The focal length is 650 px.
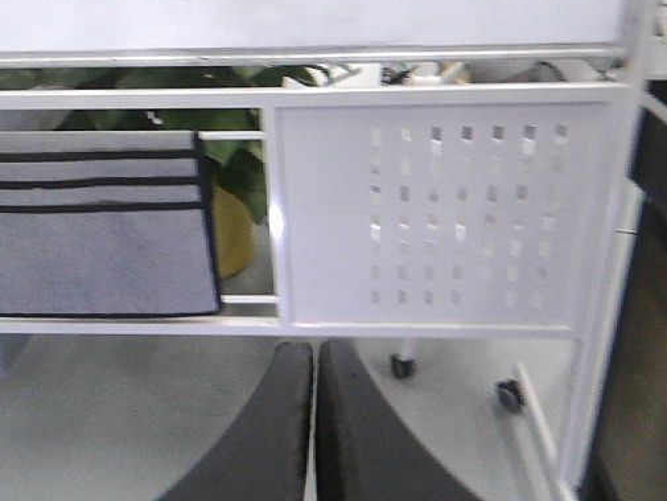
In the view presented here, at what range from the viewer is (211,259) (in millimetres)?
891

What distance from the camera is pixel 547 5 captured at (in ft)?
2.548

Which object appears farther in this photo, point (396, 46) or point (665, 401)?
point (665, 401)

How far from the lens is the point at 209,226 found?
0.863 meters

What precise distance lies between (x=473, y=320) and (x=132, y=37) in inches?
23.16

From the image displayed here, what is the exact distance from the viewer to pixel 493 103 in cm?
74.9

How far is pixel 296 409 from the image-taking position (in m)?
0.090

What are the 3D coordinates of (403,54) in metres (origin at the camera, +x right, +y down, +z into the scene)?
(0.081, -0.227, 0.753)

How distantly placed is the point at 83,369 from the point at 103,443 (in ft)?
0.776

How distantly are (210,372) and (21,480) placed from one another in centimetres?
41.3

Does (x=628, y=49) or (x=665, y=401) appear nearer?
(x=628, y=49)

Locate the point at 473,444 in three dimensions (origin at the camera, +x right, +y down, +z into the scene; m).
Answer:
(0.253, 0.352, 1.211)

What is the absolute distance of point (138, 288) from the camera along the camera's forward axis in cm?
91.5

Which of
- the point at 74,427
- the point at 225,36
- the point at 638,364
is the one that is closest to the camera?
the point at 225,36

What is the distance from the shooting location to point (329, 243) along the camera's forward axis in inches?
34.60

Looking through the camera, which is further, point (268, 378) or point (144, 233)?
point (144, 233)

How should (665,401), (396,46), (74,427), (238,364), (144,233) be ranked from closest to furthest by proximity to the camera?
1. (396,46)
2. (144,233)
3. (665,401)
4. (74,427)
5. (238,364)

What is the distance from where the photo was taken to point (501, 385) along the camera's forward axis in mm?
1306

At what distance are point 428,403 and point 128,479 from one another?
22.41 inches

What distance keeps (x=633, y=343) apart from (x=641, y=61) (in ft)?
1.501

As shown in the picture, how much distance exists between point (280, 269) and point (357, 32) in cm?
33.2

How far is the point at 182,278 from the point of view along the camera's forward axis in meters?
0.903

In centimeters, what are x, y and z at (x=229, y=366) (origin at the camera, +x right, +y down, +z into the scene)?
(-22.4, 24.9, 140.5)
